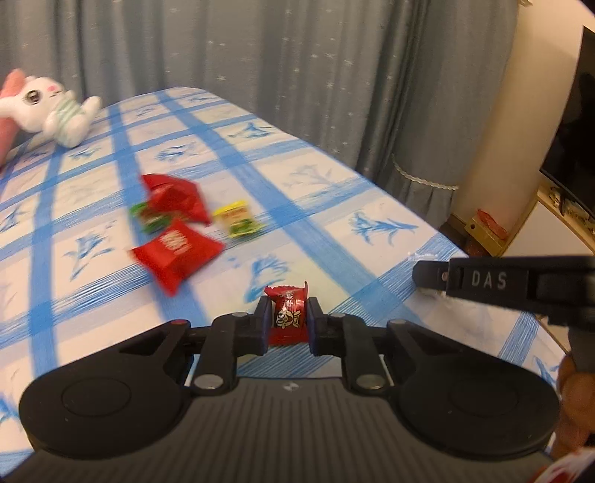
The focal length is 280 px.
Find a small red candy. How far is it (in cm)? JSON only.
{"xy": [288, 329], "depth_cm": 13.9}
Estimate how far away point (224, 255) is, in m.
0.205
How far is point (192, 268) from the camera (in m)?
0.183
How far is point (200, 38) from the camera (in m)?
0.574
